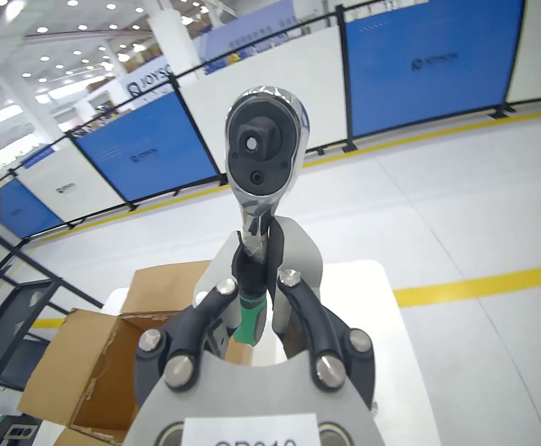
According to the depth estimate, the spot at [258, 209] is 99 millimeters from the camera.
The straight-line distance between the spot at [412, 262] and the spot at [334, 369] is 1369 millimeters.
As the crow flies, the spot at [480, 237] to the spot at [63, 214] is 4733 millimeters.
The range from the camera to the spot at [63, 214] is 3004 millimeters.
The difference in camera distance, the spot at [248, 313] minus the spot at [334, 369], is 77 millimeters.
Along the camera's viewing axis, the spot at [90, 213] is 2975 millimeters out.
